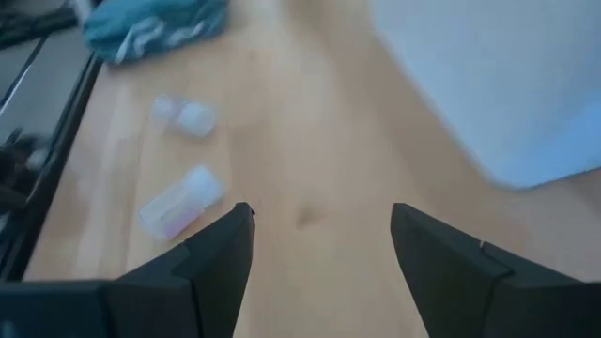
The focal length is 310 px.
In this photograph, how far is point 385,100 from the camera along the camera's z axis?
28.4 centimetres

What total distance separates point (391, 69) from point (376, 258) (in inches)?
7.90

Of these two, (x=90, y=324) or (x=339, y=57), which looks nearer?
(x=90, y=324)

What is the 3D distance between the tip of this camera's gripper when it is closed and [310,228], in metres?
0.113

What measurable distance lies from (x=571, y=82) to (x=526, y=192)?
9.4 centimetres

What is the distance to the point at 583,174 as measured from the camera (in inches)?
8.04

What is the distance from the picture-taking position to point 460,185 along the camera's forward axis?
0.217 metres

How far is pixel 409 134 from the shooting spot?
254mm

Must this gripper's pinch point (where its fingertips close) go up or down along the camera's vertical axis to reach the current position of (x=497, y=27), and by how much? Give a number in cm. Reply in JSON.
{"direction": "up", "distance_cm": 9.3}

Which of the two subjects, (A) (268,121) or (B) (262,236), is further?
(A) (268,121)

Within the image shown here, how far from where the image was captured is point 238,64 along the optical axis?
37.5 centimetres

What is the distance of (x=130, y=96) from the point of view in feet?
1.252

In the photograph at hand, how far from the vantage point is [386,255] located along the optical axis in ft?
0.647

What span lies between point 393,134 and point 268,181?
0.112 meters

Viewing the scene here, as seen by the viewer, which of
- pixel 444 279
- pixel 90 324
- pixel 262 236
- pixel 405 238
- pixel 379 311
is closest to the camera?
pixel 90 324

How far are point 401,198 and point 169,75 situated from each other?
328mm

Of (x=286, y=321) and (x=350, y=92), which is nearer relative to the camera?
(x=286, y=321)

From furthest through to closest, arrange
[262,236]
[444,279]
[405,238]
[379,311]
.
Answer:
1. [262,236]
2. [379,311]
3. [405,238]
4. [444,279]

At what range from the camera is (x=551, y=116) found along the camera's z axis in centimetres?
15.2

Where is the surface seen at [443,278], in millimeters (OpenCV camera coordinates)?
(36, 28, 77)

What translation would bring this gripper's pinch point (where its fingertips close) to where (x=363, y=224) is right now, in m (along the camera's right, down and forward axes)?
(0.034, 0.020, 0.105)

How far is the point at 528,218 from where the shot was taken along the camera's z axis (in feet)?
0.636

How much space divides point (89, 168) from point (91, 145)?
0.121ft

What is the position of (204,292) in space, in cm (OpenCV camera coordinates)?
(-1.9, 2.4, 6.0)

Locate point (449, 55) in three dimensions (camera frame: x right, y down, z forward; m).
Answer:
(0.104, -0.079, 0.212)

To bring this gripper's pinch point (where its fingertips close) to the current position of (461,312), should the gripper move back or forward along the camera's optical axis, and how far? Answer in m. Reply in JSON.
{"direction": "back", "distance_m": 0.039}

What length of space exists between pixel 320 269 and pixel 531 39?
0.550 ft
